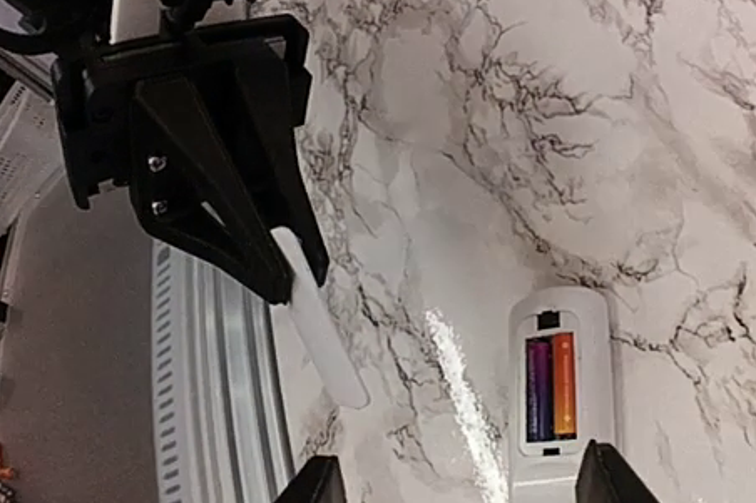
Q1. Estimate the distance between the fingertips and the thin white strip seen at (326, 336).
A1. 8.6 centimetres, roughly.

